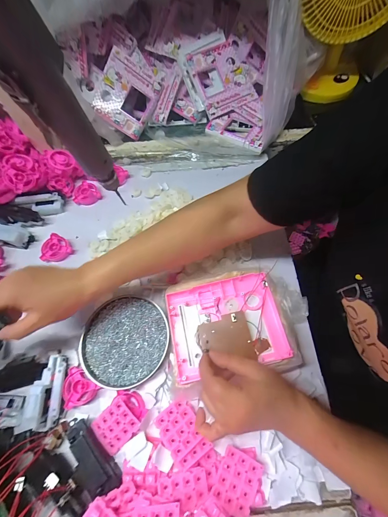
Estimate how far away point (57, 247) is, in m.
0.434
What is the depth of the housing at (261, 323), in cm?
35.8
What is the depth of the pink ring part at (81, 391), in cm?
34.7
